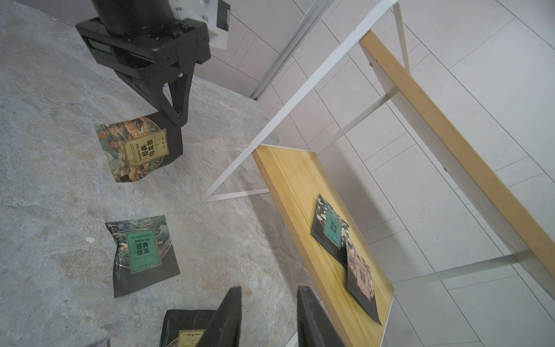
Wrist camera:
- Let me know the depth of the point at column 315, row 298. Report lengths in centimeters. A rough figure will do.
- Around 8 cm.
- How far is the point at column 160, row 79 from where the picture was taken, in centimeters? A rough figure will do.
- Around 18 cm.
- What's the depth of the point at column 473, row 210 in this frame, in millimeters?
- Around 454 mm.
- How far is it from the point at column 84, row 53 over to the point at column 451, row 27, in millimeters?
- Around 809 mm.
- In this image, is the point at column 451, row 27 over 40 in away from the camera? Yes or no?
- No.
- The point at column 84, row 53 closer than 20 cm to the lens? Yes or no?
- No.
